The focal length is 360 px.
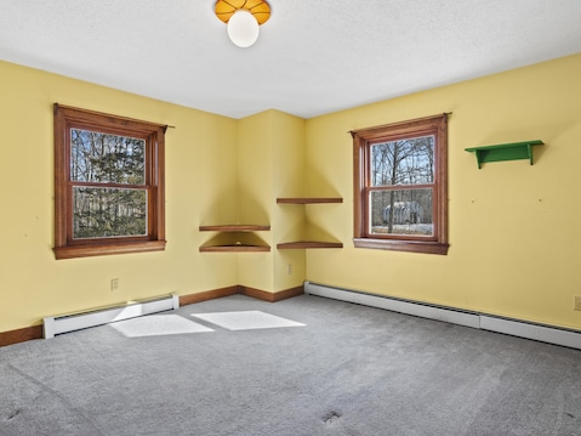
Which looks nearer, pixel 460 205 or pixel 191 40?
pixel 191 40

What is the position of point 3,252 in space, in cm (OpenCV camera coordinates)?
(-250, 29, 306)

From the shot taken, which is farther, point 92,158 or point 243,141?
point 243,141

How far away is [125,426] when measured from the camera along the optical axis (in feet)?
6.34

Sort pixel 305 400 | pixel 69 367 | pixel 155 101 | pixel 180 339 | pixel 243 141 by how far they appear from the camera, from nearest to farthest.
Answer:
pixel 305 400, pixel 69 367, pixel 180 339, pixel 155 101, pixel 243 141

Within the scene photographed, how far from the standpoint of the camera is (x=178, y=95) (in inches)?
158

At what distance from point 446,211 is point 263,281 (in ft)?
7.70

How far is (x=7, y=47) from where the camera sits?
9.17 ft

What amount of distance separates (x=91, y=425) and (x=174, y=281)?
7.95ft

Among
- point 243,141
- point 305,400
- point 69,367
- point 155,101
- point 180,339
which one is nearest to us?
point 305,400

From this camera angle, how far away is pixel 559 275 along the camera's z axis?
3.17m

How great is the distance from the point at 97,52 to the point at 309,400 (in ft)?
10.2

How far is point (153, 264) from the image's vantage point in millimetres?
4128

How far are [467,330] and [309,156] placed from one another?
2.86 metres

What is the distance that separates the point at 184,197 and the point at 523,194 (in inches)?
142

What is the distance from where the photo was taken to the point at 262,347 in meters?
3.06

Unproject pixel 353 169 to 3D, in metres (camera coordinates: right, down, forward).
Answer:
(0.80, -0.62, 4.56)

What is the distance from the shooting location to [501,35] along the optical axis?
8.96ft

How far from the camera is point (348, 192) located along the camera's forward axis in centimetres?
461

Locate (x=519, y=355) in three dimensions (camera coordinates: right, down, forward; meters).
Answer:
(1.83, 1.09, 2.93)

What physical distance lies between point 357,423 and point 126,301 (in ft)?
9.48

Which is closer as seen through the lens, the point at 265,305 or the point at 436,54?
the point at 436,54

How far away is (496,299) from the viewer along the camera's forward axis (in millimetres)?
3507
